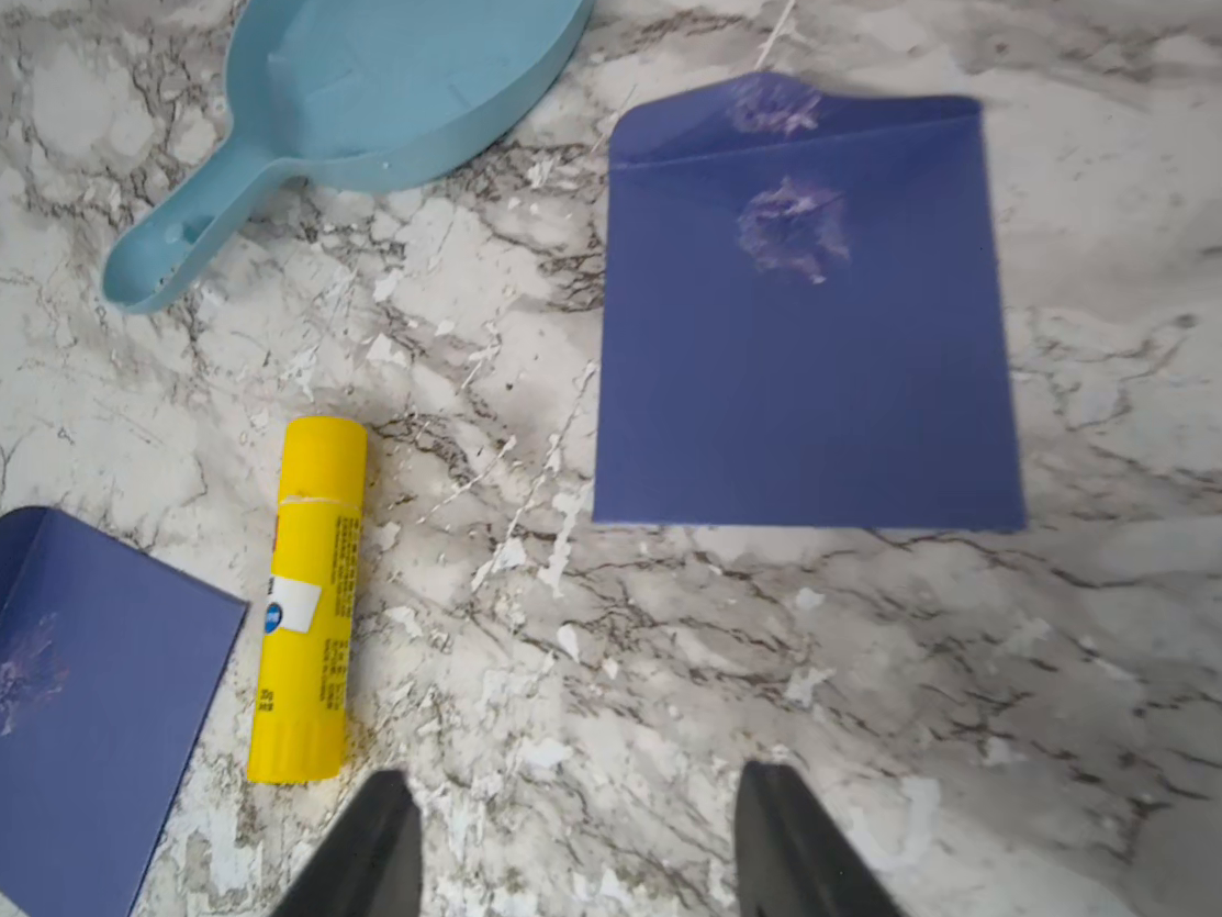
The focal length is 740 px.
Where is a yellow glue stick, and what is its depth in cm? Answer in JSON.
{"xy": [294, 750], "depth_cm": 20.2}
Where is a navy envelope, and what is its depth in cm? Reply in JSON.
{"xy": [807, 357], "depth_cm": 20.8}
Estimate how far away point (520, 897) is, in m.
0.19
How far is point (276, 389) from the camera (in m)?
0.27
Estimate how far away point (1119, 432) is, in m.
0.18
